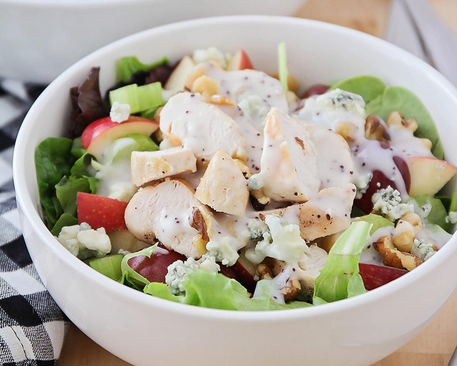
In camera coordinates, the apple slice with red peel at column 114, row 132 has a depth of 429 millimetres.
The estimated distance from the celery stick slice at column 107, row 265 to the chopped walnut half at column 395, row 254 is 117 millimetres.
From where the picture was taken, the celery stick slice at column 107, row 265 is about 381 millimetres away.
Of the sliced celery at column 138, row 96 and the diced chicken chunk at column 288, row 160, the one in front from the camera's view is the diced chicken chunk.
The distance between the lens and the grilled chicken piece at column 321, row 212 is 381 millimetres.
The photo places the chopped walnut half at column 395, row 254 at a depth of 377 millimetres.
In this image, the depth of pixel column 241, row 241 is roughly 376 millimetres.
